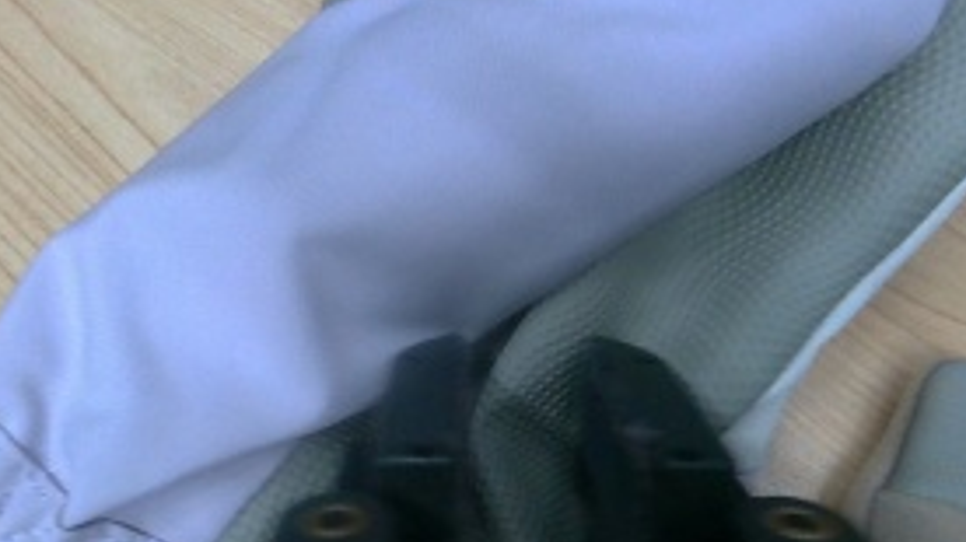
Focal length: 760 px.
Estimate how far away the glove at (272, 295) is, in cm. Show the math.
Actual size ~ 3.8 cm
Endpoints: (161, 157), (363, 407)
Size in the image = sqrt((363 - 161)**2 + (407 - 157)**2) = 321 px
Distance from the camera = focal length * actual size / size in the image = 760 * 3.8 / 321 = 9.0 cm
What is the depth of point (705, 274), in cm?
10.8
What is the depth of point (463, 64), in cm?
8.6
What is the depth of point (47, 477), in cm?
9.8
